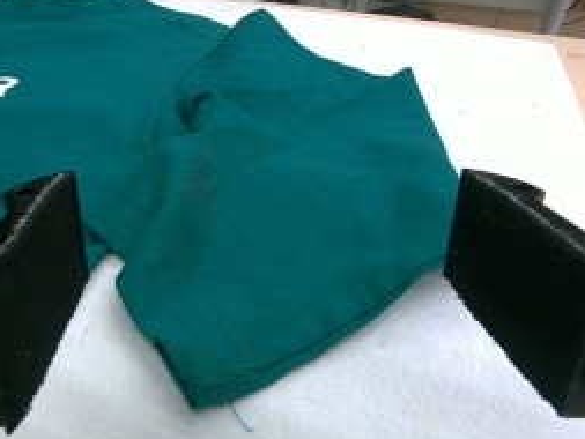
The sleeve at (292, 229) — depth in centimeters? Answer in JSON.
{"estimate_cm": 18.9}
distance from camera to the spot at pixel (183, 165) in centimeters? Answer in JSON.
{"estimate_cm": 19.4}
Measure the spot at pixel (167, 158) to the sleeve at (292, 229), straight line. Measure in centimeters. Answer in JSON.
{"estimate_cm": 5.6}
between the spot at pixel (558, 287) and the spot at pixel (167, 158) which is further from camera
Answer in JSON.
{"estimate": "spot at pixel (167, 158)"}
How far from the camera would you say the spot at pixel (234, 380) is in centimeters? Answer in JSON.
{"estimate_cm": 13.9}
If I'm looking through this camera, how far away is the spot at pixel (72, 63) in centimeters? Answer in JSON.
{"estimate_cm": 29.4}
